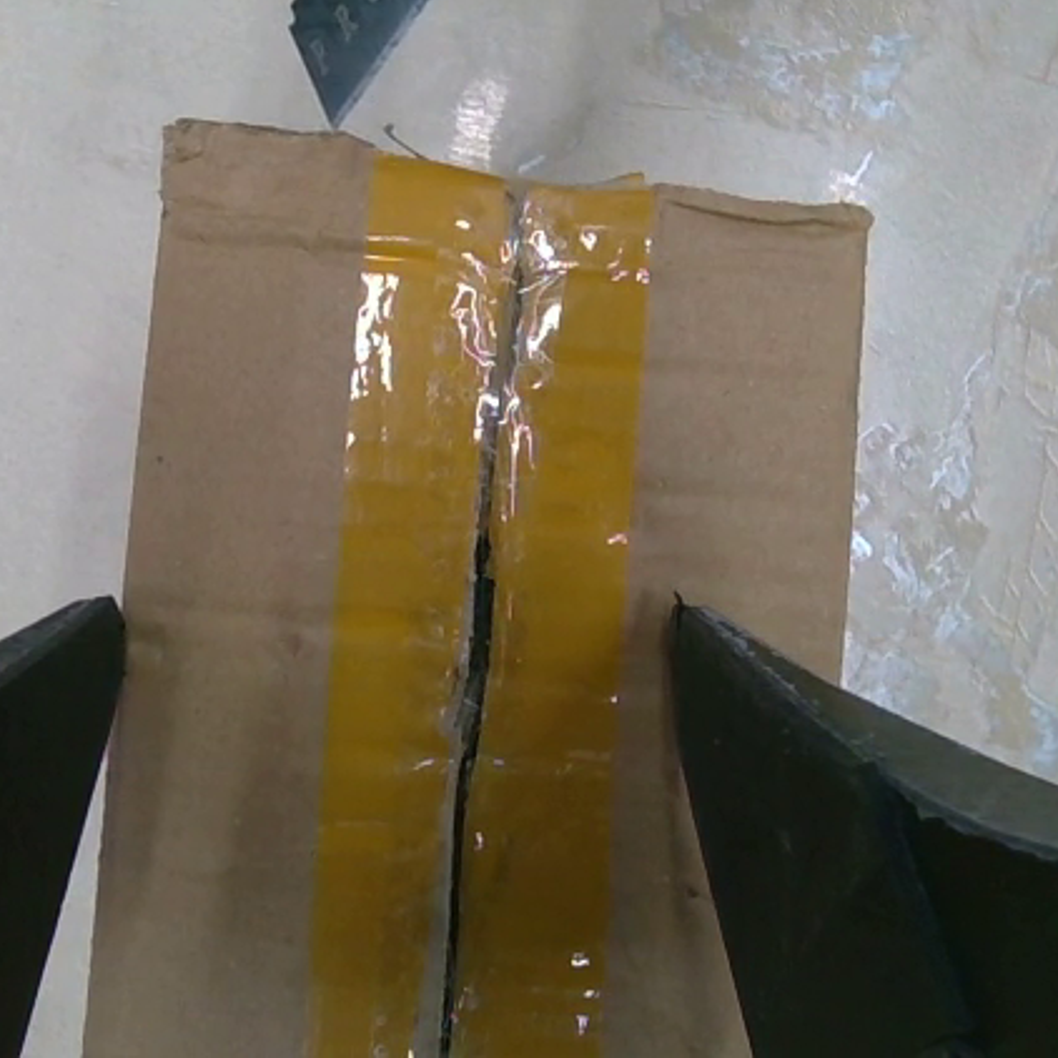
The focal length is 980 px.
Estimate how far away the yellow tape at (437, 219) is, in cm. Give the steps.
Actual size ~ 2.0 cm
Opposite edges: (336, 604), (466, 618)
Apparent size = sqrt((466 - 336)**2 + (618 - 604)**2) = 131 px
Depth = focal length * actual size / apparent size = 980 * 2.0 / 131 = 15.0 cm
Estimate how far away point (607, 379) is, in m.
0.152
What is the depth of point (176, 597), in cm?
14.9
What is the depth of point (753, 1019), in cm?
10.9
